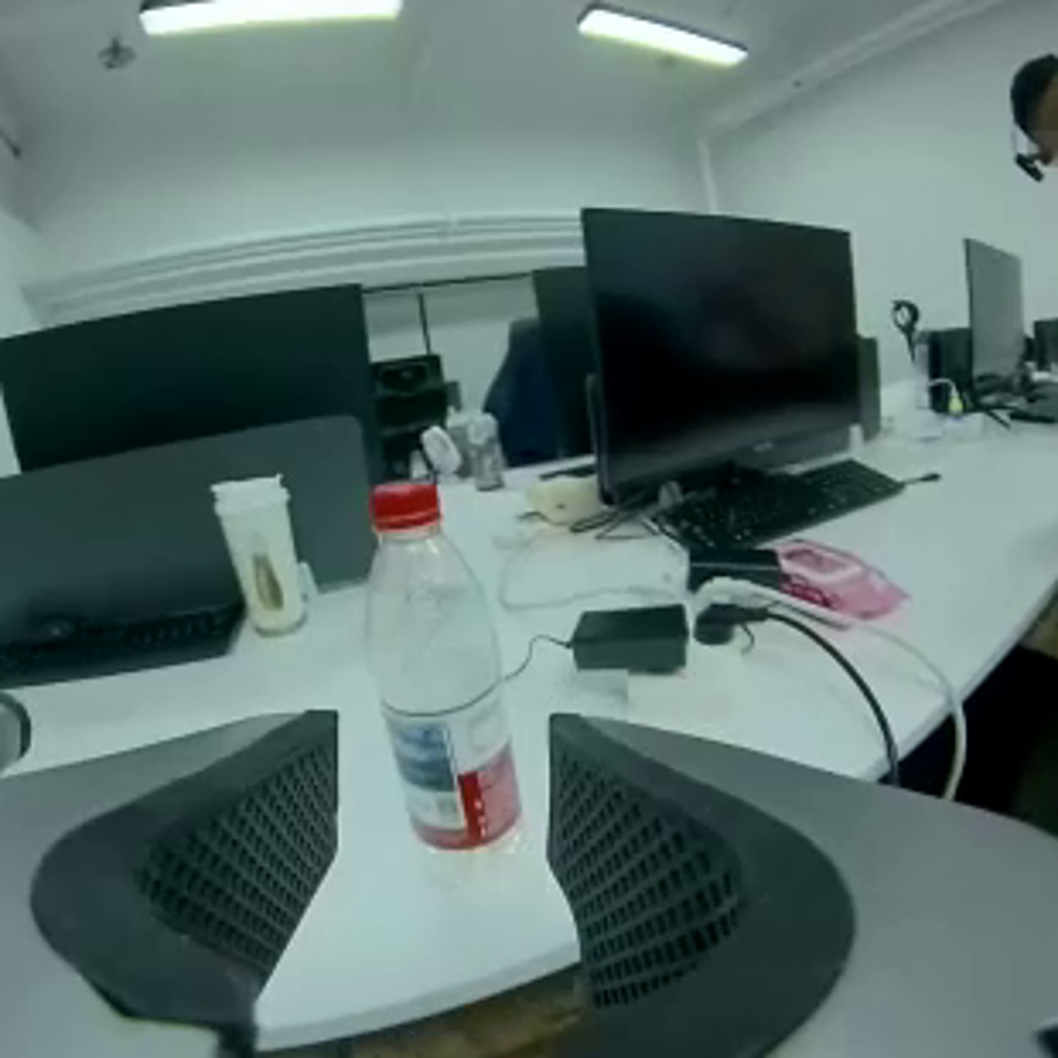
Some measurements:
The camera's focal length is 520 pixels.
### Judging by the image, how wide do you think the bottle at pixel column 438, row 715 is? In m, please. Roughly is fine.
Approximately 0.06 metres.

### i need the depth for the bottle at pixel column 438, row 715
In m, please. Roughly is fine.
Approximately 0.22 metres.

